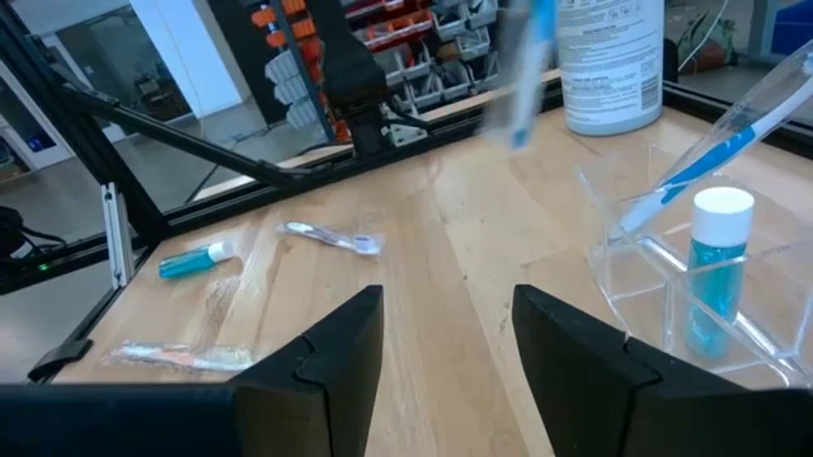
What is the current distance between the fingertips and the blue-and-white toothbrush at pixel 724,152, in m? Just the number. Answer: 0.189
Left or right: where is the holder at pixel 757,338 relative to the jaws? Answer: right
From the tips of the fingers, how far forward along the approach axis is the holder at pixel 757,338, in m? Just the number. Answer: 0.094
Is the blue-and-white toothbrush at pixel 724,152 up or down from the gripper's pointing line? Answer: up
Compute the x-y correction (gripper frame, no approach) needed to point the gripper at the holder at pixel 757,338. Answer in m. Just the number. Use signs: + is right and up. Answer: 0.184, -0.079
